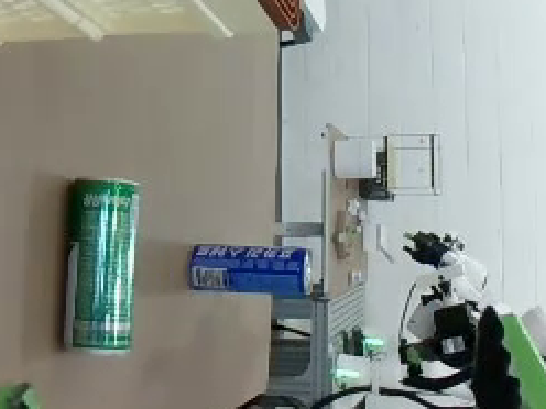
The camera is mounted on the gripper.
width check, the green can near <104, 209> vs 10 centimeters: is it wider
no
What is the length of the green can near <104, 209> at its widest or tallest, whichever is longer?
12.9 centimeters
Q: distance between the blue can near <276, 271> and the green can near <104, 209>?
30.2 centimeters
